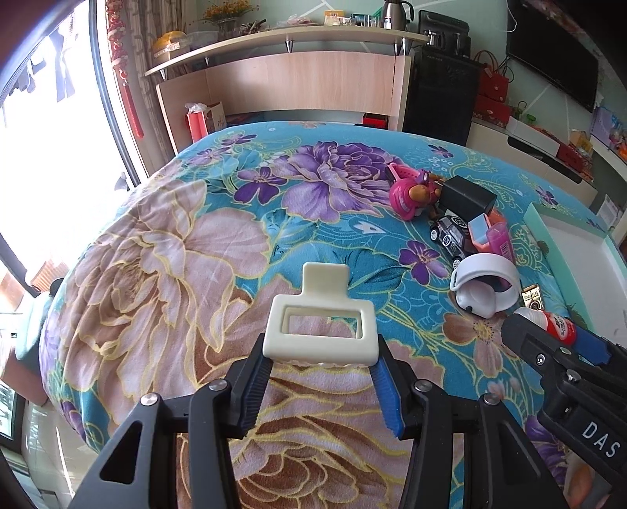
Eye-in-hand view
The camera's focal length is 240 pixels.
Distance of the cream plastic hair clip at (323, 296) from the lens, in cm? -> About 12.0 cm.
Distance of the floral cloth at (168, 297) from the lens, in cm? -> About 17.6 cm.
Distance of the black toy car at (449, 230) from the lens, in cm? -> About 19.2 cm.
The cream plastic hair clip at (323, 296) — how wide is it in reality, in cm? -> About 5.0 cm.
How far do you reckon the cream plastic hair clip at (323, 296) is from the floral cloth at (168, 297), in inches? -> About 5.6 in.
